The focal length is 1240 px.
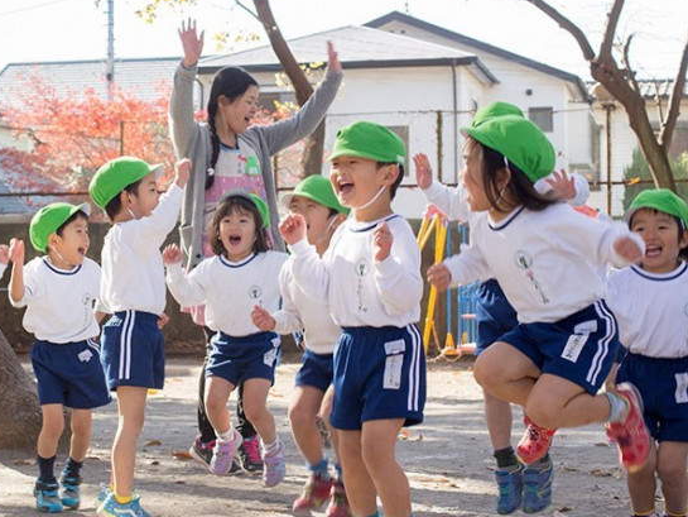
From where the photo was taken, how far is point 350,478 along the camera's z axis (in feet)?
16.0

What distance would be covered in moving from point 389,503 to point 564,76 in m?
32.9

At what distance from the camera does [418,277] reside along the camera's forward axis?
4711 millimetres

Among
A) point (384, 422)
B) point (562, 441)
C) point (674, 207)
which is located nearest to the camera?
point (384, 422)

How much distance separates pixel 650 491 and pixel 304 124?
126 inches

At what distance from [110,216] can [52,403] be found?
40.7 inches

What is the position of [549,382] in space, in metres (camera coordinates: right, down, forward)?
(0.78, 0.47, 4.74)

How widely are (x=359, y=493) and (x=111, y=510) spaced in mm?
1249

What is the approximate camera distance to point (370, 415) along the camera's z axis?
184 inches

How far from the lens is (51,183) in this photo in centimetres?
3496

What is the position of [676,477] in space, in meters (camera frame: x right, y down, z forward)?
(1.40, 0.92, 5.28)

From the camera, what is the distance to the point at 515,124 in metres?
4.88

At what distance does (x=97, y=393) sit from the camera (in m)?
6.32

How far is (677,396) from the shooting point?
5361mm

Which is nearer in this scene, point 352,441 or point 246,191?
point 352,441

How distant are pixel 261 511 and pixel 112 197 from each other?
1690 mm

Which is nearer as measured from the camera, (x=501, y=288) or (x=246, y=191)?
(x=501, y=288)

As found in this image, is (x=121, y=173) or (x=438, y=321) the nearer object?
(x=121, y=173)

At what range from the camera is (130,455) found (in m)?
5.54

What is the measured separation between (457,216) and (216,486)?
1970 millimetres

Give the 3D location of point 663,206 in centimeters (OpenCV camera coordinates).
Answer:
(146, -24, 570)

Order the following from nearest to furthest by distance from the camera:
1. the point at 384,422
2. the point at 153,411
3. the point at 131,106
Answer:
the point at 384,422 → the point at 153,411 → the point at 131,106

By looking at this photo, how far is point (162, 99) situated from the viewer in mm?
38196
